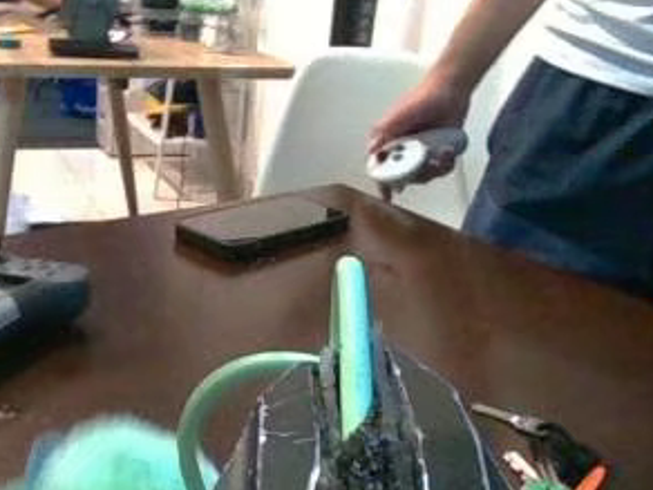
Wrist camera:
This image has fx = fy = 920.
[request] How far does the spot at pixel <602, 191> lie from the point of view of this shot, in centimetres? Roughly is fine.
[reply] 92
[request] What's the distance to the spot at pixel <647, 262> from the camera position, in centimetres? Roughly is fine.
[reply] 93
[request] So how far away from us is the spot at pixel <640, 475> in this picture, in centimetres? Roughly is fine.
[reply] 52
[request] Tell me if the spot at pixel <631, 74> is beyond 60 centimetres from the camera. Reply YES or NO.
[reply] YES
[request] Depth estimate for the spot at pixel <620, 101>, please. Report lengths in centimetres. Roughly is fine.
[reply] 91
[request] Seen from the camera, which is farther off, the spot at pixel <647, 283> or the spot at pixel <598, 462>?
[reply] spot at pixel <647, 283>
